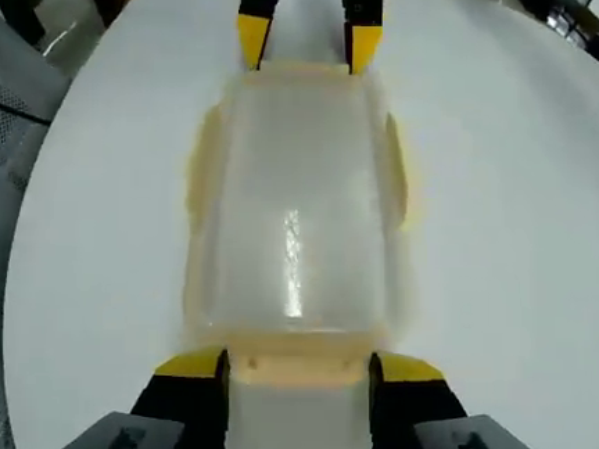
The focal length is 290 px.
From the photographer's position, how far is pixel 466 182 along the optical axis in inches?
6.62

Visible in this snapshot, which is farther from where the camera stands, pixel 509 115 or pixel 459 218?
pixel 509 115

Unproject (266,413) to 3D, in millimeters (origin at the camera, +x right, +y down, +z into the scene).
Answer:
(-15, 88, 116)

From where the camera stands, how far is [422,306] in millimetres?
138

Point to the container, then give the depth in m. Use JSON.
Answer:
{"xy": [294, 214], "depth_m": 0.138}

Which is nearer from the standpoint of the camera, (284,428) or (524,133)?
(284,428)

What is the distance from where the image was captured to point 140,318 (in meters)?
0.13

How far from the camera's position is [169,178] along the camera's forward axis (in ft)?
0.52

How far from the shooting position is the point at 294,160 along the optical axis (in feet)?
0.51

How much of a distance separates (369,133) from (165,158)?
0.412 ft

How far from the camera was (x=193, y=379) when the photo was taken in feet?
0.27

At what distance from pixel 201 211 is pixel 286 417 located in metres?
0.11

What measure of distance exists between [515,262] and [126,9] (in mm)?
478

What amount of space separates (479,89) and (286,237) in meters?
0.22

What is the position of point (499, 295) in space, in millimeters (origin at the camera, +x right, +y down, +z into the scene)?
(119, 42, 141)

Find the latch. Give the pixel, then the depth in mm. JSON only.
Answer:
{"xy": [297, 366], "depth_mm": 109}

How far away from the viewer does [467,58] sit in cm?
22.7

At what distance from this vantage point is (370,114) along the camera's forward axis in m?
0.18
